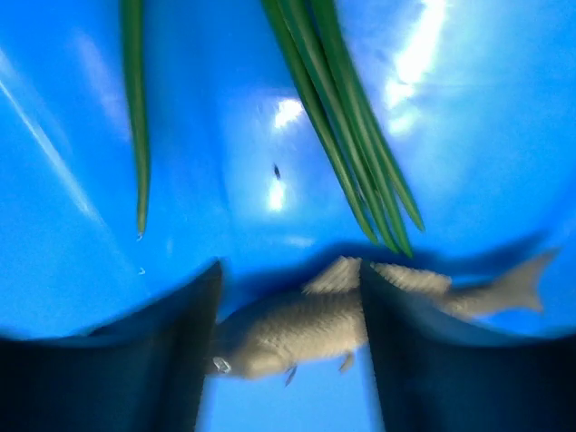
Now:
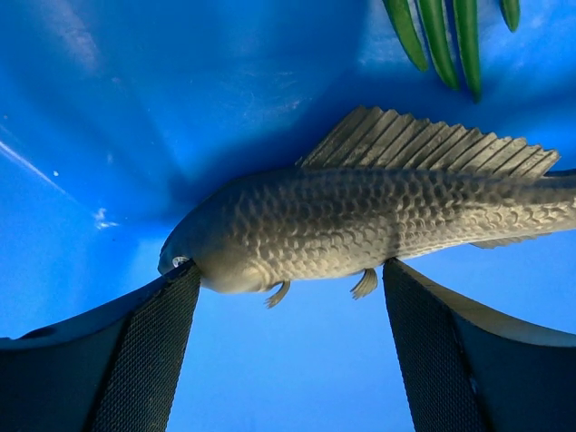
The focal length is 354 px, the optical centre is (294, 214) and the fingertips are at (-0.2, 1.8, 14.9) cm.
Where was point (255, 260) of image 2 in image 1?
[277, 354]
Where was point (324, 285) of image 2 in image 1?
[321, 366]
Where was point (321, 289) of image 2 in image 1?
[320, 369]
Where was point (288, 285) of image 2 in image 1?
[296, 368]
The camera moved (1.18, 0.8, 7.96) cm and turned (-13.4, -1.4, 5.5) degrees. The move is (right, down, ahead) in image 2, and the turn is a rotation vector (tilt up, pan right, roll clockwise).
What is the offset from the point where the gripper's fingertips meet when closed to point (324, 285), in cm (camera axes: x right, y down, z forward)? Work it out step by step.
In image 1: (321, 366)
Lens distortion: small, but there's too little parallax to triangulate reliably
Estimated depth ~ 15.1 cm
Right of the camera = (x - centre x) * depth / focal length = (324 - 294) * 15.1 / 354 = 1.3 cm
Down from the camera = (y - centre y) * depth / focal length = (285 - 214) * 15.1 / 354 = 3.0 cm
From the fingertips = (right, down, depth) - fingertips = (1.3, 3.0, 15.1) - (-0.2, 1.8, 14.9) = (1.5, 1.2, 0.2) cm
Between the fingers? yes
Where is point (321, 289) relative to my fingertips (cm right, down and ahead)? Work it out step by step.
In image 1: (320, 369)
Lens distortion: too large to triangulate
Estimated depth ~ 15.0 cm
Right of the camera = (x - centre x) * depth / focal length = (321 - 294) * 15.0 / 354 = 1.1 cm
Down from the camera = (y - centre y) * depth / focal length = (289 - 214) * 15.0 / 354 = 3.2 cm
From the fingertips = (right, down, depth) - fingertips = (1.1, 3.2, 15.0) - (-0.2, 1.8, 14.9) = (1.3, 1.4, 0.1) cm
Between the fingers? yes
